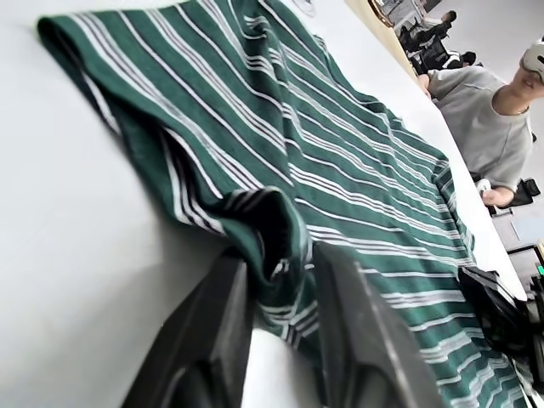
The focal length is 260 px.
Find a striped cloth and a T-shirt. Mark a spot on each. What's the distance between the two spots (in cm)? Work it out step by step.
Striped cloth: pixel (240, 122), depth ≈ 12.7 cm
T-shirt: pixel (494, 142), depth ≈ 99.4 cm
Offset across the image ≈ 89.2 cm
Depth offset = 99.4 - 12.7 = 86.7 cm
Straight-line distance = √(offset across the image² + depth offset²) = √(89.2² + 86.7²) = 124.4 cm
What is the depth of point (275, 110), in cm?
14.1
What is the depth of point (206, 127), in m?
0.112
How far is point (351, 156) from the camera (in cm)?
20.2
